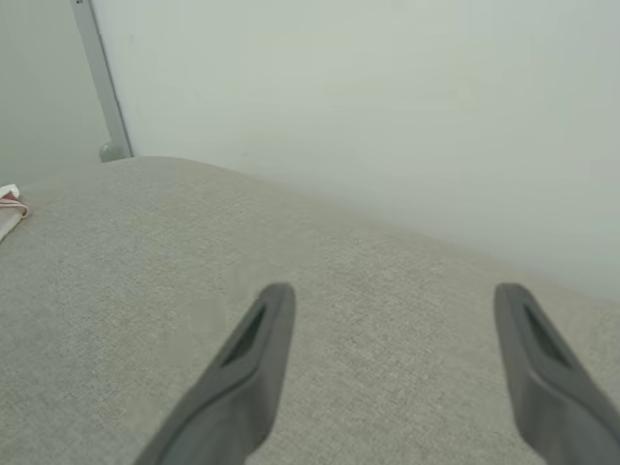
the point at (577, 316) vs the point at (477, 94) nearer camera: The point at (577, 316).
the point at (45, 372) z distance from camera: 29 cm.
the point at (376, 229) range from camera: 44 cm.
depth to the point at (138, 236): 42 cm.
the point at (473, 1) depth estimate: 46 cm.
